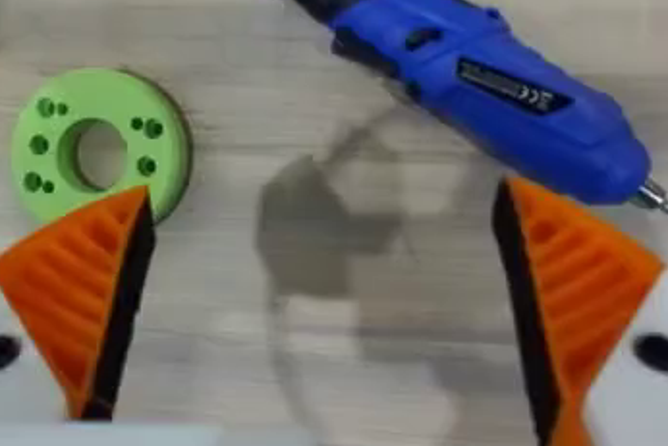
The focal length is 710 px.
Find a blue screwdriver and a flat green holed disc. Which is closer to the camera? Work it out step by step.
Blue screwdriver: pixel (452, 49), depth ≈ 31.0 cm
Flat green holed disc: pixel (101, 147), depth ≈ 37.4 cm
Comparison: 31.0 < 37.4
Answer: blue screwdriver
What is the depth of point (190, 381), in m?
0.374
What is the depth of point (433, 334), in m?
0.357
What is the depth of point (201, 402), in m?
0.373
